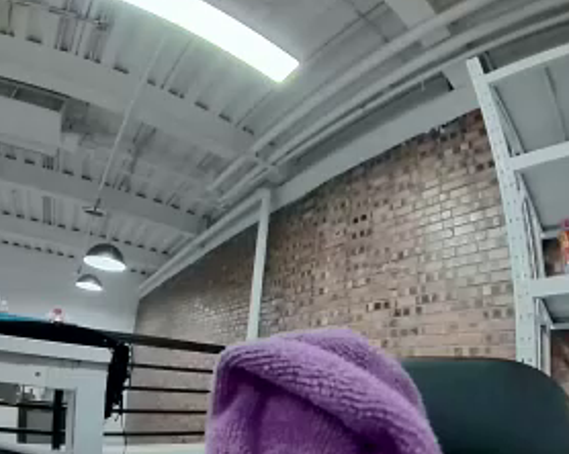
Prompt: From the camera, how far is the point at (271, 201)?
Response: 328.9cm

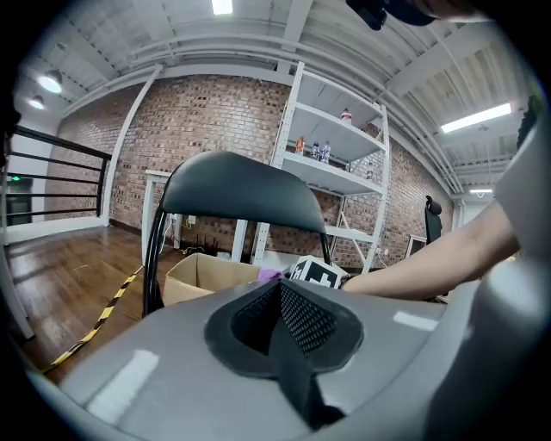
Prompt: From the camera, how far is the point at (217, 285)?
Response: 73.0cm

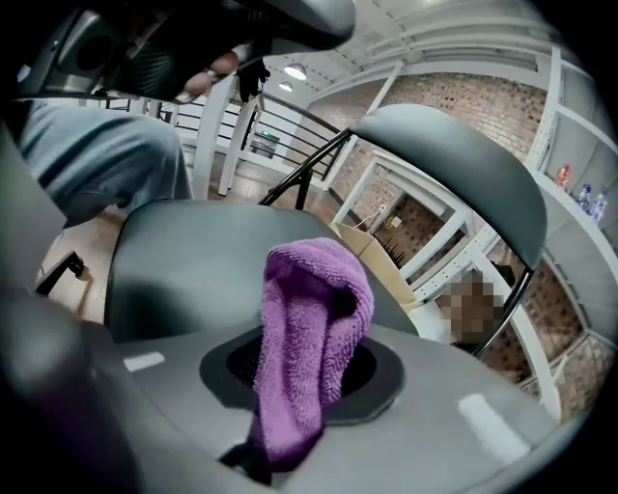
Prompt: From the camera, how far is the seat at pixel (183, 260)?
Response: 12.0cm

